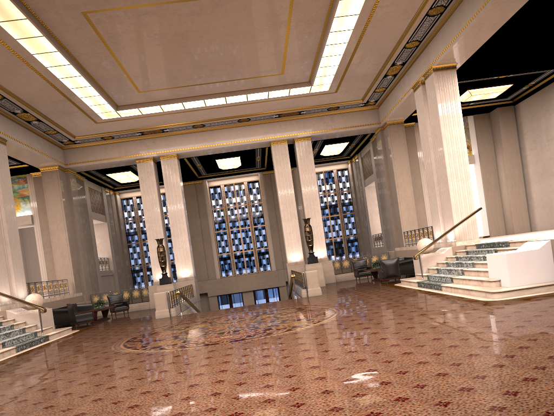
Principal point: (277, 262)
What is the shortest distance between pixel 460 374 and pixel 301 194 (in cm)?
1678

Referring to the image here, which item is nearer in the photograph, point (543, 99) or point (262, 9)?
point (262, 9)

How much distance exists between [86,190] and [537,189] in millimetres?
19808

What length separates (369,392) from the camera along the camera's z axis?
14.5ft

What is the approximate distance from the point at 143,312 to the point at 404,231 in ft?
36.4

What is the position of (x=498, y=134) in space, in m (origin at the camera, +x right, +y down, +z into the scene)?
(9.44, -5.46, 20.32)

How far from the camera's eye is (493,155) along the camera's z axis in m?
20.8

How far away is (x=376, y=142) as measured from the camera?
21319 millimetres

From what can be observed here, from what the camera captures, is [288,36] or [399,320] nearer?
[399,320]

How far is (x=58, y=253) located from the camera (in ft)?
63.7

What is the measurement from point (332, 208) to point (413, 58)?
507 inches

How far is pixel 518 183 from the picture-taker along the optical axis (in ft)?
66.1

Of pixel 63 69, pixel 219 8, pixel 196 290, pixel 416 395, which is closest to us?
pixel 416 395

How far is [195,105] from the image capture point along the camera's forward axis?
17480mm

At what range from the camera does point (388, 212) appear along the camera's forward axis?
69.2ft

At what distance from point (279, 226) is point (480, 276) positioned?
17136 mm

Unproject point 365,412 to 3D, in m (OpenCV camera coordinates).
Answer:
(0.72, 1.22, 3.89)

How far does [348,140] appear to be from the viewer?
904 inches

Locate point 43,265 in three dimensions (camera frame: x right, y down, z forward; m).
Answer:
(-9.89, 0.10, 20.14)

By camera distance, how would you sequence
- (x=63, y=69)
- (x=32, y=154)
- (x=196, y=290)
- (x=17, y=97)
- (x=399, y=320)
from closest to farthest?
(x=399, y=320), (x=63, y=69), (x=17, y=97), (x=32, y=154), (x=196, y=290)

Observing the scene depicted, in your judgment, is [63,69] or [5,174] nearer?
[63,69]

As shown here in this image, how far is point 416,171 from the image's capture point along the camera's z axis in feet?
67.9

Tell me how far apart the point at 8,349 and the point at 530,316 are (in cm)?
1075
